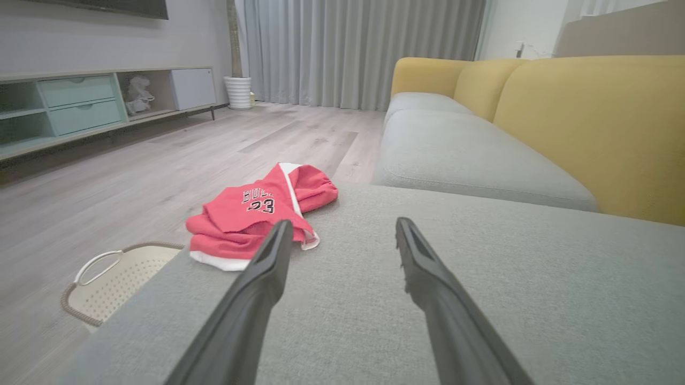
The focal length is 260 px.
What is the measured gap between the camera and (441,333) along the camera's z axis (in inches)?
2.61

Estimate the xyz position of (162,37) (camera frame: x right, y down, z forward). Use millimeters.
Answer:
(-1663, -1549, 2333)

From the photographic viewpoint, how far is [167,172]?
1451 mm

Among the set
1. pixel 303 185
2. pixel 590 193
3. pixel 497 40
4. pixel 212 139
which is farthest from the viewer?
pixel 497 40

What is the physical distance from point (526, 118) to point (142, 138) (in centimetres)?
256.6

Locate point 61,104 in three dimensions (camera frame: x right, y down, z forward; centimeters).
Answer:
(-157.8, -56.3, 137.5)

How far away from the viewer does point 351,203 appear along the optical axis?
444 millimetres

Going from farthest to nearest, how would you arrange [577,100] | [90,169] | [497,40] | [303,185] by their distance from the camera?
[497,40], [90,169], [577,100], [303,185]

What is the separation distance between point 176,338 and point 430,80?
298.3 centimetres

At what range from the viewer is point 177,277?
29.6cm

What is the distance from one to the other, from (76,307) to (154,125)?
8.096 feet

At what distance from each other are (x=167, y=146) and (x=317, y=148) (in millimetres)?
1085

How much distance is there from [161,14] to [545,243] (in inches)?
123.34

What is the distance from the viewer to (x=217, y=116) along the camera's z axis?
112.44 inches

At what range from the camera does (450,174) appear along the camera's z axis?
678 mm

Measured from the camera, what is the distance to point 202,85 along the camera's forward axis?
7.811ft

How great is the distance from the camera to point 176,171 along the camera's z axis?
147.0cm

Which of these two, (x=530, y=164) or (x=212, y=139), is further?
(x=212, y=139)

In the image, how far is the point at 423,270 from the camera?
0.079 metres

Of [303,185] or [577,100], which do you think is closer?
[303,185]

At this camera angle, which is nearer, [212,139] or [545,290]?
[545,290]

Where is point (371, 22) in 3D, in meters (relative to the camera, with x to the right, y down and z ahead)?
(0.363, -2.325, 3.281)

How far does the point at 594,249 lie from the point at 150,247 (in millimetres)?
898
